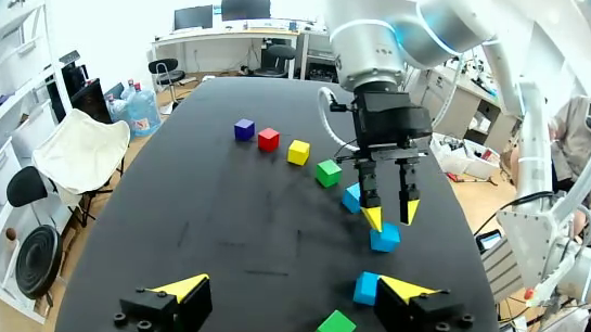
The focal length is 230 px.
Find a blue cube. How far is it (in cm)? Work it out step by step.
Position in the image: (384, 240)
Opposite edges: (384, 222), (384, 251)
Span in the image = 251 − 222 = 29 px
Actual span ≈ 3.9 cm
Depth = focal length × actual span / span in the image = 230 × 3.9 / 29 = 30.9 cm
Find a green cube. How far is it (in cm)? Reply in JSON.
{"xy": [336, 329], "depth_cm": 20.4}
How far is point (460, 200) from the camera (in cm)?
147.8
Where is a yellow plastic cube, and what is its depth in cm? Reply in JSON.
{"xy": [299, 150], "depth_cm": 39.4}
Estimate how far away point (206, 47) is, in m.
2.56
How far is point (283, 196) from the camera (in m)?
0.36
